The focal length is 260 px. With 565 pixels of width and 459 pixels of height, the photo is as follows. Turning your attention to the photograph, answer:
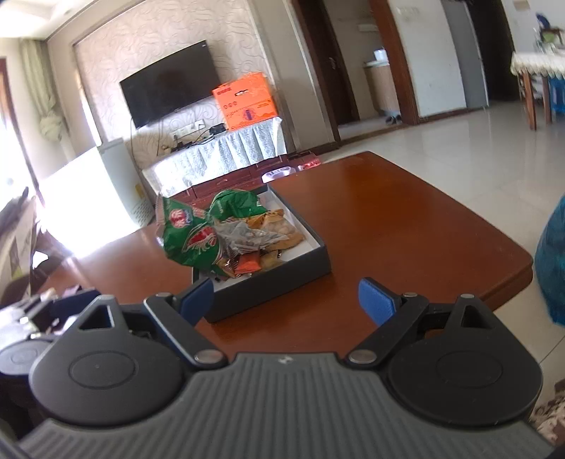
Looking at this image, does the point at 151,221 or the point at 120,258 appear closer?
the point at 120,258

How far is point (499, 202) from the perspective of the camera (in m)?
0.979

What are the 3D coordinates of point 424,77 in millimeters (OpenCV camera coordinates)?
(1505, -1538, 2282)

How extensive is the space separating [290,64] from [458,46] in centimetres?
216.0

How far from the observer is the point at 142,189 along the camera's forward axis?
90.56 inches

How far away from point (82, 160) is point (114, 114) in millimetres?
734

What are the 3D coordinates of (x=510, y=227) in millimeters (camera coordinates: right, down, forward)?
(952, 40, 815)

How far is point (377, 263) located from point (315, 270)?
0.245 feet

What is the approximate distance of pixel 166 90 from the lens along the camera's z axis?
2021 millimetres

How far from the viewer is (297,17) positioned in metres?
1.893

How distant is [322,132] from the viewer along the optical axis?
2.404 meters

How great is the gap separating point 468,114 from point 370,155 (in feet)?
9.672

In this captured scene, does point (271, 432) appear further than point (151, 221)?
No

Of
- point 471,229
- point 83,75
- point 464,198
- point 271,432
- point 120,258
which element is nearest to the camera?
point 271,432

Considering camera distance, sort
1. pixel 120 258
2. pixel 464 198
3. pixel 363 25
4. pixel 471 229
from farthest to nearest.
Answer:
1. pixel 363 25
2. pixel 464 198
3. pixel 120 258
4. pixel 471 229

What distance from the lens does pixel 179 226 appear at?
1.065 ft

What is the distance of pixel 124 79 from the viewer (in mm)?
1881

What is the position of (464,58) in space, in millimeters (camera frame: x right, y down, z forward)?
(2176, -1962, 2205)

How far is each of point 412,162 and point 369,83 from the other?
2.251 m

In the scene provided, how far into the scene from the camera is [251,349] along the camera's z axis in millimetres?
242

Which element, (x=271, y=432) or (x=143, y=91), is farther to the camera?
(x=143, y=91)

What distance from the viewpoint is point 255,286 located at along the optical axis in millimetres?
286

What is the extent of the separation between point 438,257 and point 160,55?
8.769 ft
